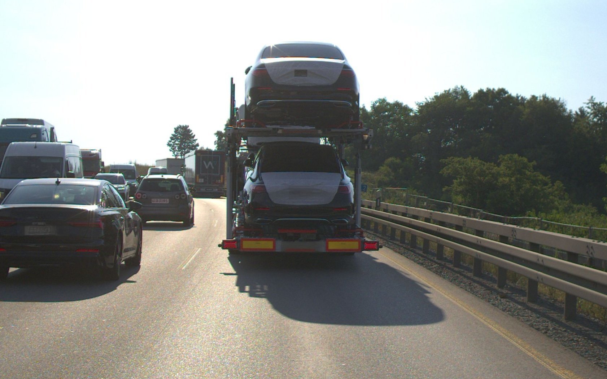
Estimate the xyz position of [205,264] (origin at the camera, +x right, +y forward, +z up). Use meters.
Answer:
(-1.66, 20.99, -1.26)

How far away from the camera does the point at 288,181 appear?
1929cm

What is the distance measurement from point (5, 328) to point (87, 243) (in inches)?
165

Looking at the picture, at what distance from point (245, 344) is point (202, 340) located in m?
0.46

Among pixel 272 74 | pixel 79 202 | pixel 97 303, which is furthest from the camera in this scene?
pixel 272 74

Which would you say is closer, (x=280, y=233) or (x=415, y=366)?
(x=415, y=366)

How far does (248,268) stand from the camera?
1985cm

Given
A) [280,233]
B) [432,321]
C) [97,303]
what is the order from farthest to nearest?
[280,233] → [97,303] → [432,321]

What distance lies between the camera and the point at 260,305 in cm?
1454

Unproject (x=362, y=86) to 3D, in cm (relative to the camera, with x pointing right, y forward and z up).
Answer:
(92, 1938, 160)

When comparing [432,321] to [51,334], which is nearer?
[51,334]

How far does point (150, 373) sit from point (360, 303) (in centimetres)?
575

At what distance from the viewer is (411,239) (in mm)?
29344

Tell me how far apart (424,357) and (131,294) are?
6170mm

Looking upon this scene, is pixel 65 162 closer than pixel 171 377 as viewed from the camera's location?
No

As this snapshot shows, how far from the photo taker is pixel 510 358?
34.3ft

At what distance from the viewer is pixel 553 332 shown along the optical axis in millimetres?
12467

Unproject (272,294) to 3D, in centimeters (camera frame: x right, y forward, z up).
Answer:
(-40, 1596, -134)

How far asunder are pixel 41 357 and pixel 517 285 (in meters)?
9.13

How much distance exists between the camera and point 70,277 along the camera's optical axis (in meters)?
16.1

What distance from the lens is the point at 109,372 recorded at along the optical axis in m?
9.61

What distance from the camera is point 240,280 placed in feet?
59.5

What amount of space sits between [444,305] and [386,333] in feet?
9.08
